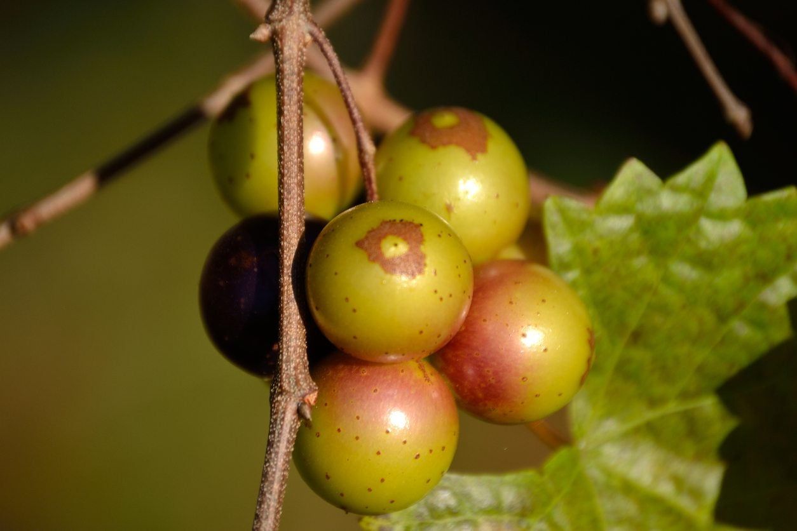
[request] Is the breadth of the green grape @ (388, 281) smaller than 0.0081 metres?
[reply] no
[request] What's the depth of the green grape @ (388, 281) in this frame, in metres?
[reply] 0.138 metres
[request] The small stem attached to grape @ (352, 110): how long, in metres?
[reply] 0.024 metres
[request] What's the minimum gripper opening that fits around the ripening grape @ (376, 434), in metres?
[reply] 0.020 metres
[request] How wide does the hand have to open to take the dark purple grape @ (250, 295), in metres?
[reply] 0.020 metres
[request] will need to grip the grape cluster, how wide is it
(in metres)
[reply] 0.052 metres
